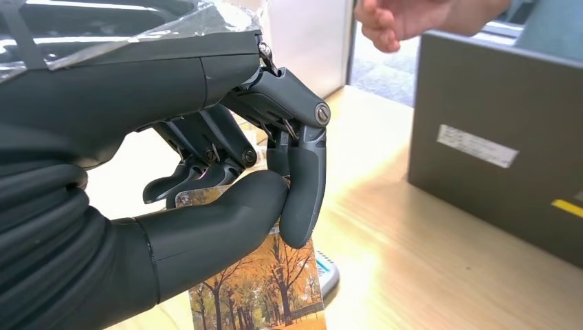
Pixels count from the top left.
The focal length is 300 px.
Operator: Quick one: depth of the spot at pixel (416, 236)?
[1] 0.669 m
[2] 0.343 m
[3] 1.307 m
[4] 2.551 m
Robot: [2] 0.343 m
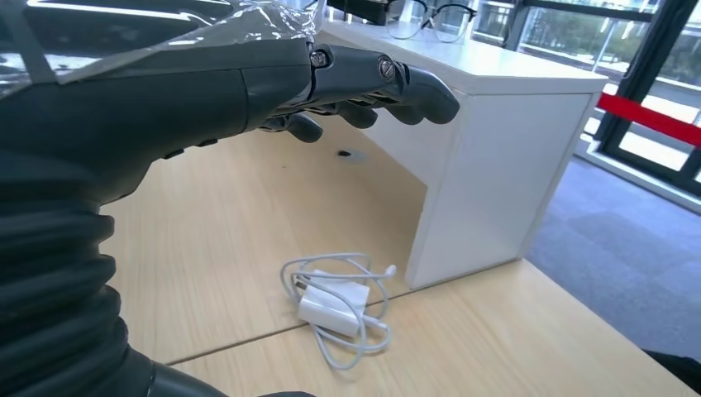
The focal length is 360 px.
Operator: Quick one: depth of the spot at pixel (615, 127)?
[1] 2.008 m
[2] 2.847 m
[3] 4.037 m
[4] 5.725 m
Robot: [2] 2.847 m
